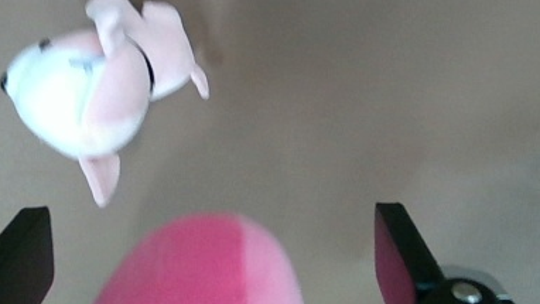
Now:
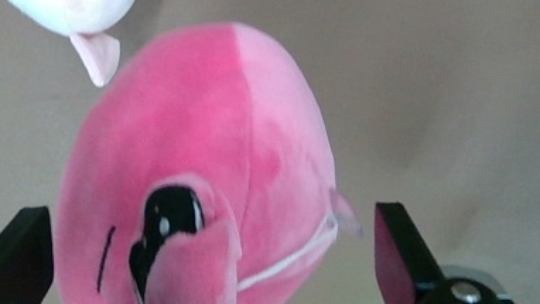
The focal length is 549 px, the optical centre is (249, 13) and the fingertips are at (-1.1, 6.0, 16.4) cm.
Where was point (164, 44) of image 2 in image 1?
[175, 230]
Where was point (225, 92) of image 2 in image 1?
out of view
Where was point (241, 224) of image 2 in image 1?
out of view
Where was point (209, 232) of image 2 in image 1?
out of view
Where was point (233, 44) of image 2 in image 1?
[240, 259]
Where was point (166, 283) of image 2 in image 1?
out of view
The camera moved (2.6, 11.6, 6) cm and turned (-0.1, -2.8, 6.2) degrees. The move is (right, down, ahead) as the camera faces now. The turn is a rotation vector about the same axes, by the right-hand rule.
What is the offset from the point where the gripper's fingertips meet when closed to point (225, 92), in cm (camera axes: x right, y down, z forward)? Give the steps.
Match in image 1: out of view, so can't triangulate
Depth ≈ 21.2 cm
Right of the camera = (x - centre x) * depth / focal length = (225 - 249) * 21.2 / 549 = -0.9 cm
Down from the camera = (y - centre y) * depth / focal length = (92 - 13) * 21.2 / 549 = 3.1 cm
Offset = (right, down, depth) - fingertips = (-0.9, 3.1, 21.2) - (-1.1, 6.0, 16.4) = (0.2, -2.9, 4.8) cm
Between the fingers? no
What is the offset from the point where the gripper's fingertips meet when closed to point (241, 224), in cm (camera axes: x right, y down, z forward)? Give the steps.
Match in image 1: out of view, so can't triangulate
Depth ≈ 18.0 cm
Right of the camera = (x - centre x) * depth / focal length = (241 - 249) * 18.0 / 549 = -0.3 cm
Down from the camera = (y - centre y) * depth / focal length = (224 - 13) * 18.0 / 549 = 6.9 cm
Offset = (right, down, depth) - fingertips = (-0.3, 6.9, 18.0) - (-1.1, 6.0, 16.4) = (0.8, 0.9, 1.6) cm
Between the fingers? maybe
